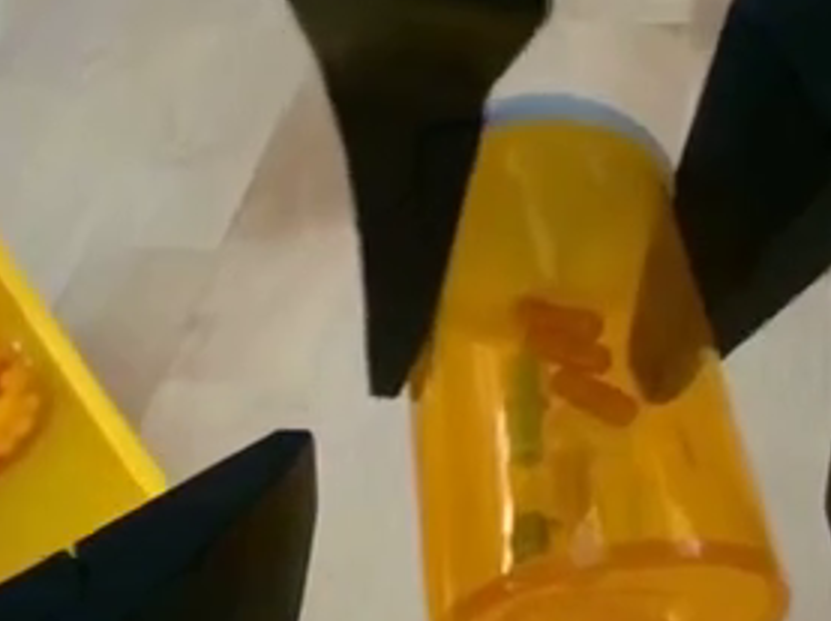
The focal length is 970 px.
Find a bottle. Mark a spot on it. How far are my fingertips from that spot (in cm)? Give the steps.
Where the fingertips would meet: at (575, 461), depth ≈ 11.0 cm
Bottle: at (607, 592), depth ≈ 9.9 cm
Forward = object depth - fingertip depth = 9.9 - 11.0 = -1.1 cm
Right of the fingertips ≈ 0.2 cm
Down from the fingertips ≈ 1.1 cm
Straight-line distance = sqrt(forward^2 + right^2 + down^2) = sqrt((-1.1)^2 + 0.2^2 + 1.1^2) = 1.6 cm
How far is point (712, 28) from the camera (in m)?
0.34
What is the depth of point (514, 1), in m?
0.08
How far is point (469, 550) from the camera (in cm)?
10.5
